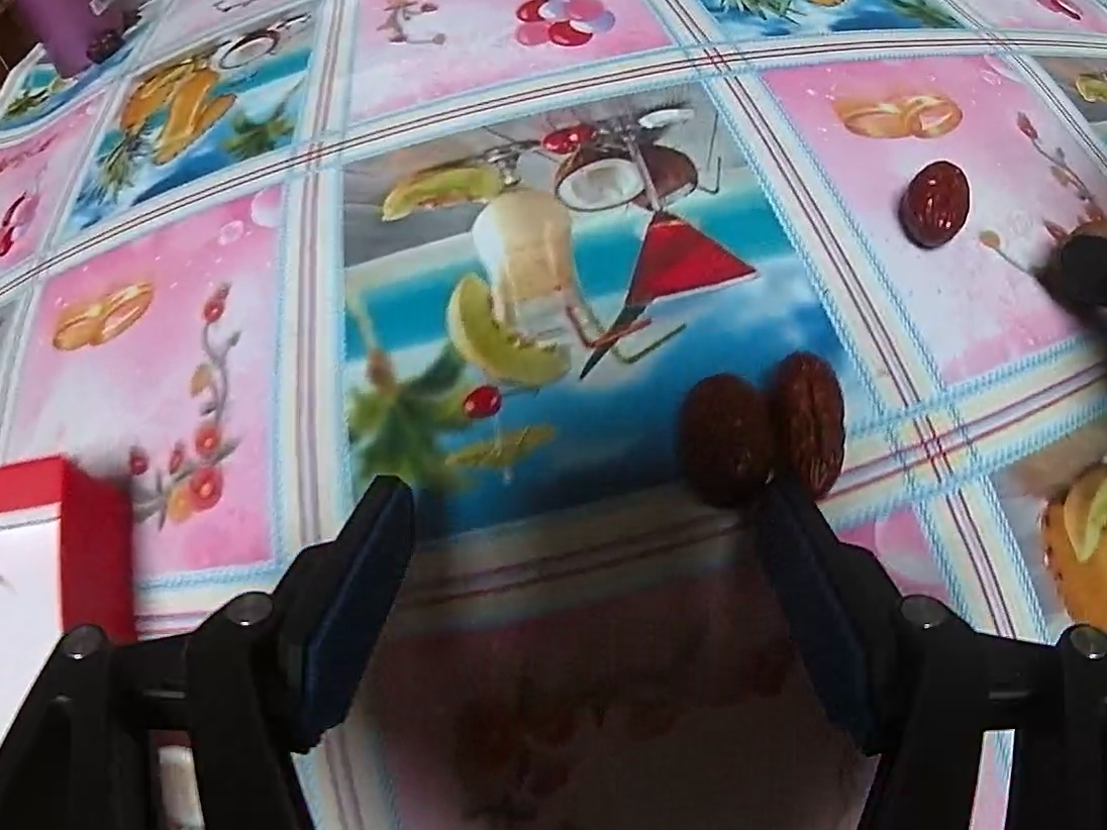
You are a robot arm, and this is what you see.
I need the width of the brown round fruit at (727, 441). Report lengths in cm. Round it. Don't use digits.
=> Two centimetres
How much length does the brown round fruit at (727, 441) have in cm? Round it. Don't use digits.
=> Three centimetres
